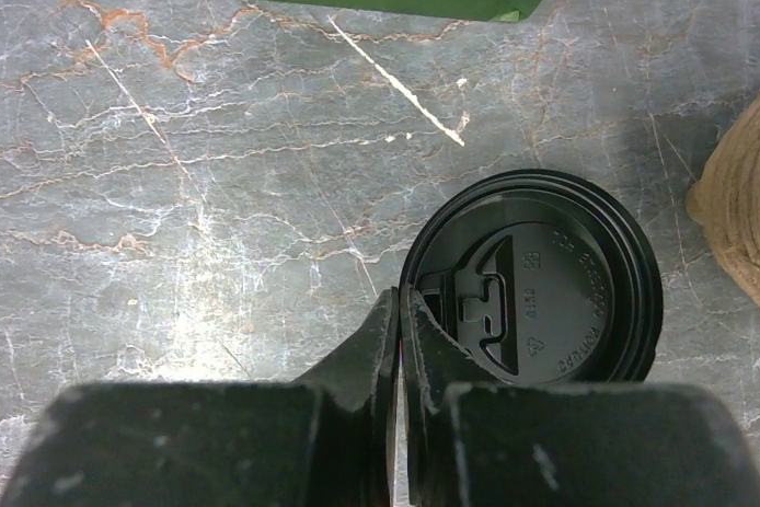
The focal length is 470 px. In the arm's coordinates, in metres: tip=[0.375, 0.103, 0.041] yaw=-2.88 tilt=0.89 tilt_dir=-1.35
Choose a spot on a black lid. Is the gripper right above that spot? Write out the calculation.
Black lid: at (531, 268)
Where the gripper would land: (396, 289)
Gap right in the image ≈ 0.048 m
Gap up in the image ≈ 0.009 m
Image right, in the arm's axes = (cos(yaw), sin(yaw)) = (cos(-2.88), sin(-2.88)) = (-0.966, -0.259)
Image up, in the arm's axes = (-sin(yaw), cos(yaw)) = (0.259, -0.966)
Move = gap right × image right + gap up × image up = 0.048 × (-0.966, -0.259) + 0.009 × (0.259, -0.966) = (-0.044, -0.021) m
Target = tip + move = (0.375, 0.103) + (-0.044, -0.021) = (0.331, 0.082) m
Distance to move = √((-0.044)² + (-0.021)²) = 0.049 m
Lined up (within 0.02 m)? 0.049 ≥ 0.02, so no
